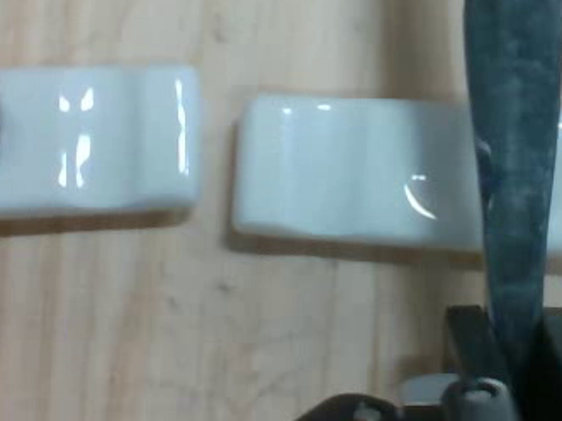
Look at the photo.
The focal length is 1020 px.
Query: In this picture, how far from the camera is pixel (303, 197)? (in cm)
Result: It's roughly 22 centimetres from the lens.
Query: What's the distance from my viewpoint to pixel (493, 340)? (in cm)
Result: Pixel (493, 340) sits about 16 centimetres away.
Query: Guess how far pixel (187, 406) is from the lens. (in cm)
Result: Roughly 22 centimetres from the viewpoint.
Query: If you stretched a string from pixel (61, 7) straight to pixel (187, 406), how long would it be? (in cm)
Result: Estimated: 10 centimetres.
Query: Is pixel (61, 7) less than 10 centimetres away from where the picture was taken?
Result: no
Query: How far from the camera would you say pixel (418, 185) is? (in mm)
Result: 220 millimetres, roughly.
